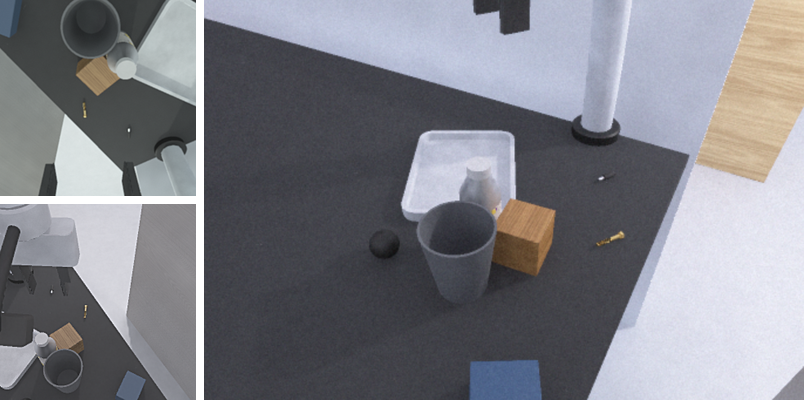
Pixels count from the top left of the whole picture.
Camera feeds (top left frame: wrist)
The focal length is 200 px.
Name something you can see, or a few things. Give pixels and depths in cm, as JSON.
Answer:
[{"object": "tray", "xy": [191, 52], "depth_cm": 42.6}, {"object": "block", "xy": [1, 10], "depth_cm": 34.1}, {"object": "cup", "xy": [90, 26], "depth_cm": 39.5}, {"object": "bottle", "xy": [123, 57], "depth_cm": 30.1}, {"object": "bolt", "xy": [84, 110], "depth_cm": 49.3}, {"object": "cube", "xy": [96, 74], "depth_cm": 38.1}]

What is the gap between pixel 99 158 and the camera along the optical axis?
66.81 inches

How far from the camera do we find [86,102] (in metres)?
0.489

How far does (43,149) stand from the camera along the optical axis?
91.2 cm

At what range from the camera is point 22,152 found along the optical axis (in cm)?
78.8

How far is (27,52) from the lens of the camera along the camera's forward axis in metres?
0.421

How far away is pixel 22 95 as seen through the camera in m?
0.998

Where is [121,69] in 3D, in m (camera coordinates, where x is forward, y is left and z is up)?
(0.297, -0.034, 0.041)

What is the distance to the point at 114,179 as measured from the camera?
1.857 meters

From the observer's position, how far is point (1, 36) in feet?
1.322

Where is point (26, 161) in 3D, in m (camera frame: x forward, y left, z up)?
(0.784, 0.296, -0.266)
